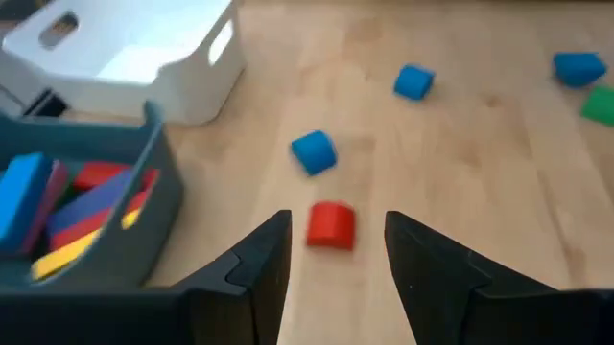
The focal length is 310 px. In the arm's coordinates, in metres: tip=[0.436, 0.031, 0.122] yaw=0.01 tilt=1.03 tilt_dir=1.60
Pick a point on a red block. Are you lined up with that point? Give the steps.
Red block: at (330, 227)
Going straight down, the gripper lands at: (332, 321)
Error right in the image: about 0.001 m
Error up in the image: about 0.059 m
Image right, in the arm's axes = (cos(yaw), sin(yaw)) = (cos(0.01), sin(0.01)) = (1.000, 0.010)
Image up, in the arm's axes = (-sin(yaw), cos(yaw)) = (-0.010, 1.000)
Move = error right * image right + error up * image up = 0.001 * (1.000, 0.010) + 0.059 * (-0.010, 1.000) = (0.000, 0.059) m
Goal = tip + move = (0.436, 0.031) + (0.000, 0.059) = (0.436, 0.090) m
Length of the move = sqrt(0.000^2 + 0.059^2) = 0.059 m
Lined up (within 0.02 m)? 0.059 >= 0.02, so no
